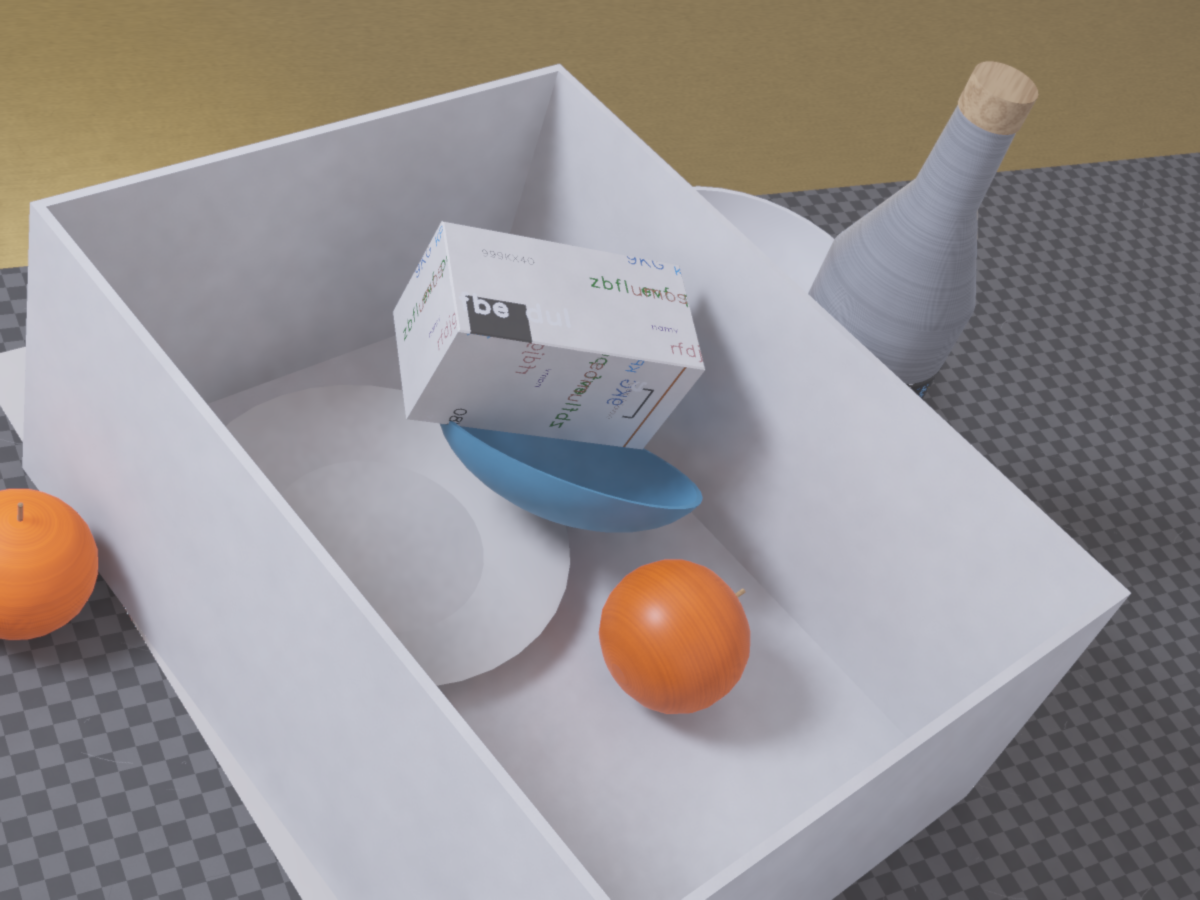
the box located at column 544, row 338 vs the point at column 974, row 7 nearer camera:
box located at column 544, row 338
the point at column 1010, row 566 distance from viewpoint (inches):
30
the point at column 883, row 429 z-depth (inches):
31
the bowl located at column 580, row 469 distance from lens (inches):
35
